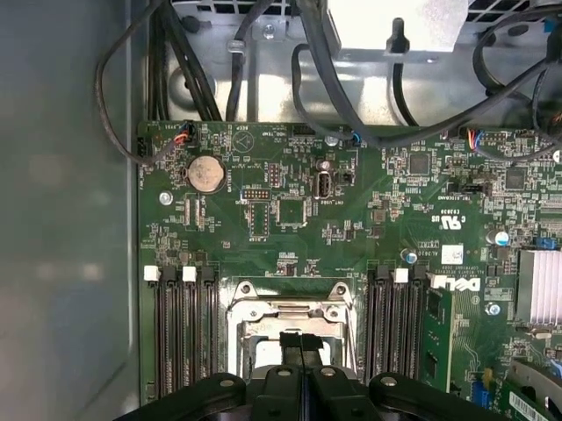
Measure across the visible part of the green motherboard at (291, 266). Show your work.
Real span ~ 22.9 cm
Opposite edges: (139, 261), (518, 275)
Apparent span = sqrt((518 - 139)**2 + (275 - 261)**2) = 379 px
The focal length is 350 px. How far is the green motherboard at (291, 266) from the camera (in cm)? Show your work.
Depth = focal length * real span / apparent span = 350 * 22.9 / 379 = 21.1 cm
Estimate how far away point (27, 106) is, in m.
0.11
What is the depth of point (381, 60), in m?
0.13
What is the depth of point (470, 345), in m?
0.21
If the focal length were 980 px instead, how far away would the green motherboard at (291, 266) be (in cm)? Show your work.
Depth = focal length * real span / apparent span = 980 * 22.9 / 379 = 59.2 cm
